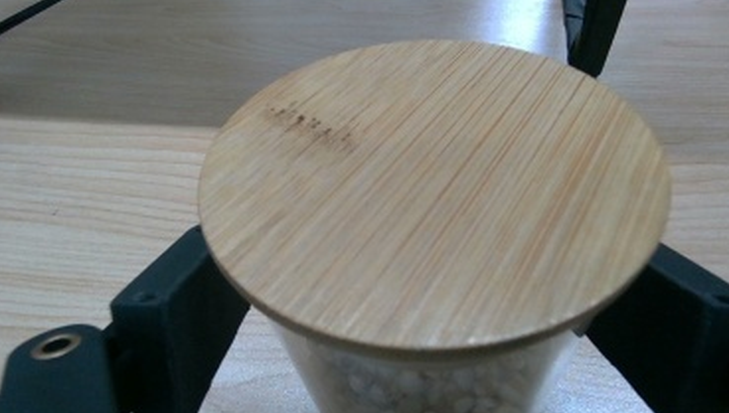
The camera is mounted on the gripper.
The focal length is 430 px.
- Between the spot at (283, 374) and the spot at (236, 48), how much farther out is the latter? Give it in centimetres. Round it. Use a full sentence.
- With the spot at (283, 374) set to zero depth, the spot at (236, 48) sits at 17 cm.
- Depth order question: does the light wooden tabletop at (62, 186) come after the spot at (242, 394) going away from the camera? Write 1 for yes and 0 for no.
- 1
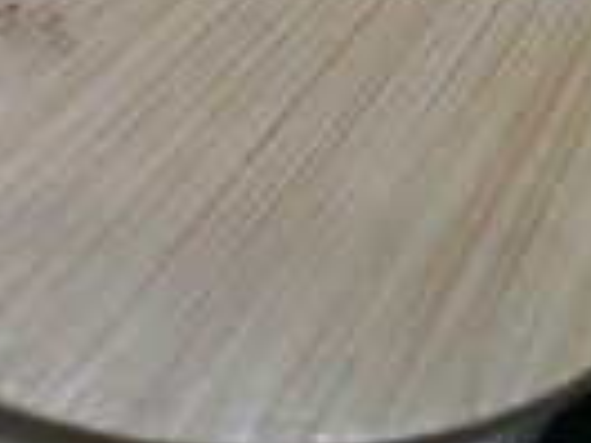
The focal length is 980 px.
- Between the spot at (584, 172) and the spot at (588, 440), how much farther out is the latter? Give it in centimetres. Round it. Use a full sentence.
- With the spot at (584, 172) set to zero depth, the spot at (588, 440) sits at 2 cm.
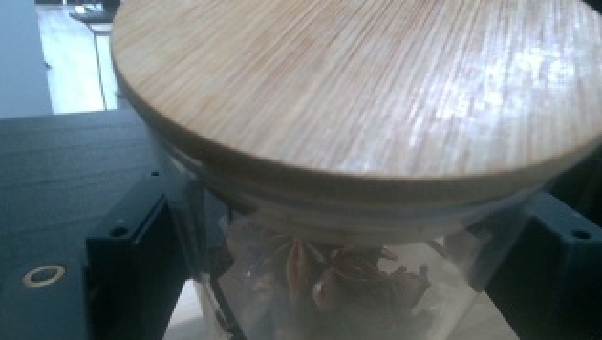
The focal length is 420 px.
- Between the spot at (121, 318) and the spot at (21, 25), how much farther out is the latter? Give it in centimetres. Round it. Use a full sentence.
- With the spot at (121, 318) set to zero depth, the spot at (21, 25) sits at 144 cm.
